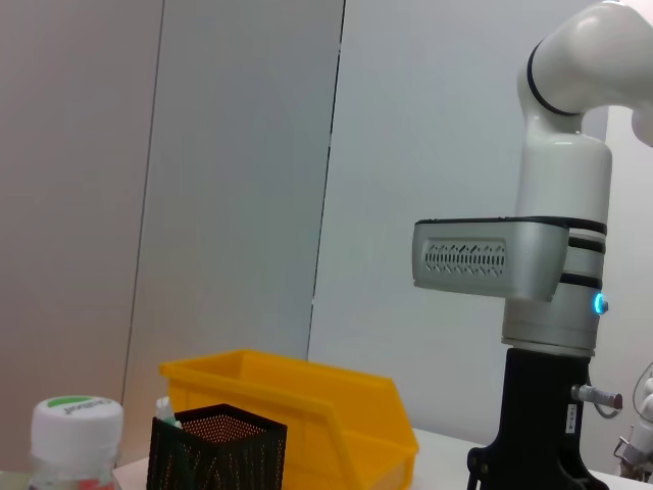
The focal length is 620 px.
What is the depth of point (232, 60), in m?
0.747
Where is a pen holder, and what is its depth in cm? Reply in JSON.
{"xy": [216, 449], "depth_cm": 41.3}
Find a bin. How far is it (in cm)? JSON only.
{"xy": [307, 409], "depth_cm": 51.2}
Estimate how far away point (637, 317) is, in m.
2.266
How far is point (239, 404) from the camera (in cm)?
54.6
